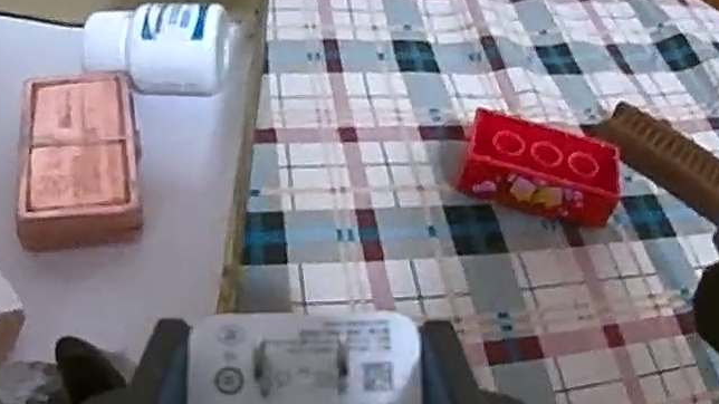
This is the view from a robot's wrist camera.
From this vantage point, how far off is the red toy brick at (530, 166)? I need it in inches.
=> 10.0 in.
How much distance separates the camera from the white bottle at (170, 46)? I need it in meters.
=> 0.259 m.
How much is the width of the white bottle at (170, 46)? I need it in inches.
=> 1.4 in.
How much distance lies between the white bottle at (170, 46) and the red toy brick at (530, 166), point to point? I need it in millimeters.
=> 147 mm.
